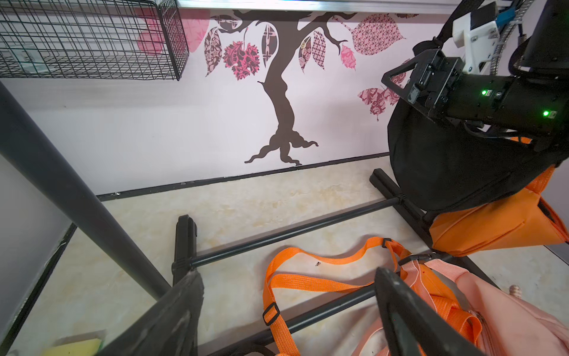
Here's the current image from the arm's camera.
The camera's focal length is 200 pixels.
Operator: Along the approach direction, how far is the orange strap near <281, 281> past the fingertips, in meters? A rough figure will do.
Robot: approx. 0.20 m
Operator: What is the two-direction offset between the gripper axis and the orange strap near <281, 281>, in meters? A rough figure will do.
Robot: left 0.01 m / down 0.27 m
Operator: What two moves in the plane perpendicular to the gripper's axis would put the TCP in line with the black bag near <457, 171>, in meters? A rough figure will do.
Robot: right 0.29 m / down 0.06 m
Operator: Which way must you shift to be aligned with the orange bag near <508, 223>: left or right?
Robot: right
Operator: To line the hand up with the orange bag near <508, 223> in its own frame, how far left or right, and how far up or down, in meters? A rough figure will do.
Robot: right 0.34 m / down 0.12 m
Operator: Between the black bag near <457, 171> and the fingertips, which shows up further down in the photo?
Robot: the fingertips
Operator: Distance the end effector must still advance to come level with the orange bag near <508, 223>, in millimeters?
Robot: approx. 173 mm
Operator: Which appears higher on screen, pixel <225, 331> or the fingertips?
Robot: the fingertips
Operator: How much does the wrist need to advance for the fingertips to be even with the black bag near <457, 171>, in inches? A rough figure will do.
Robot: approx. 9 in
